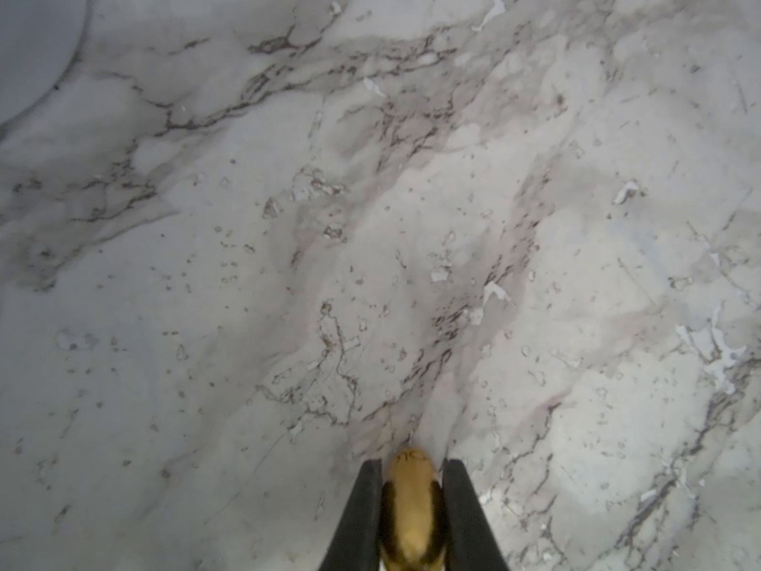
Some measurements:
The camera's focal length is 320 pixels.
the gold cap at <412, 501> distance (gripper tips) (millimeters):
19
